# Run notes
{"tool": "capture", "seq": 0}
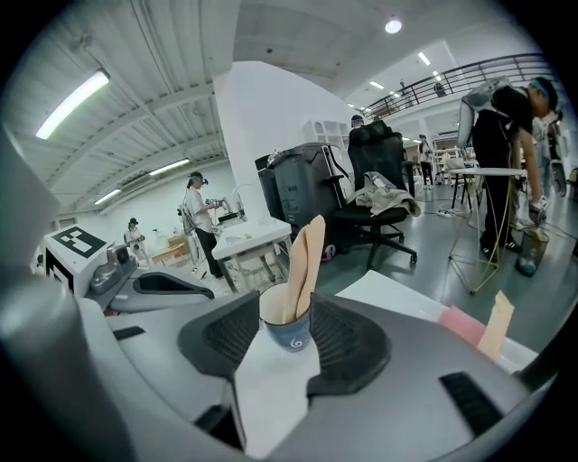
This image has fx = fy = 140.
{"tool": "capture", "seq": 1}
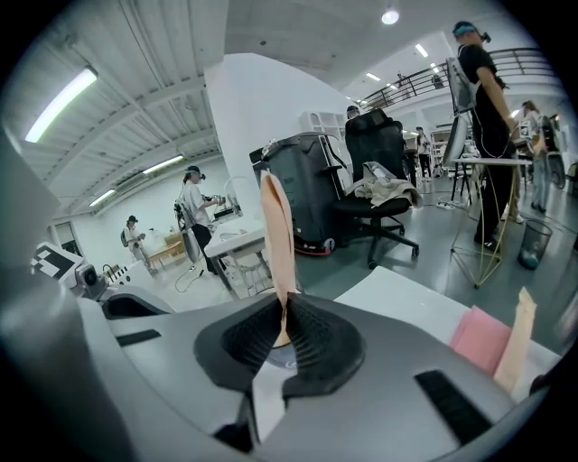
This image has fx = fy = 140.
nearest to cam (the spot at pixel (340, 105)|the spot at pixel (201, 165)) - The spot at pixel (340, 105)
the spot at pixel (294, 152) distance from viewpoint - 982 millimetres
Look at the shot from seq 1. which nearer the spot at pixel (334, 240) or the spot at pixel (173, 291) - The spot at pixel (334, 240)
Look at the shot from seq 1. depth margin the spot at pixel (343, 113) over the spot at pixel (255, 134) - 587 millimetres
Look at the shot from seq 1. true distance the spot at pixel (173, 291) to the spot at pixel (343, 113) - 4925 millimetres
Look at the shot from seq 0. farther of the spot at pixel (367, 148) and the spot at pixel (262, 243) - The spot at pixel (367, 148)
